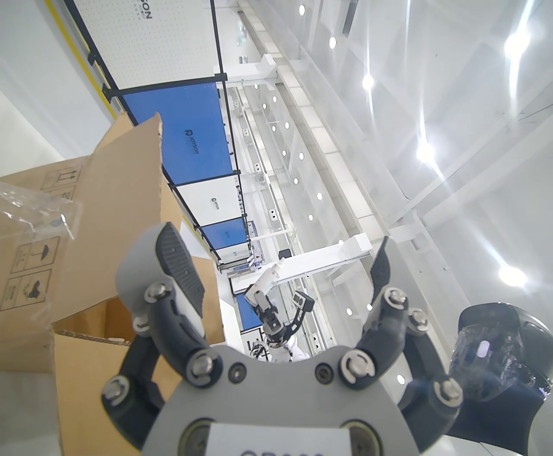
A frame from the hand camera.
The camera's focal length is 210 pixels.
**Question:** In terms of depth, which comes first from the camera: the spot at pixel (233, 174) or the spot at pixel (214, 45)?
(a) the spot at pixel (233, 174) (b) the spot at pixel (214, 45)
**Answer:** (b)

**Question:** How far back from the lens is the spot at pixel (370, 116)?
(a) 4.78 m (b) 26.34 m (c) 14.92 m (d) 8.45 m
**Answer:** (a)

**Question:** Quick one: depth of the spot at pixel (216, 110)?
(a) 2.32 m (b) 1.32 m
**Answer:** (a)

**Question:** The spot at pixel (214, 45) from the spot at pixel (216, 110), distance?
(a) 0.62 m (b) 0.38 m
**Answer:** (a)

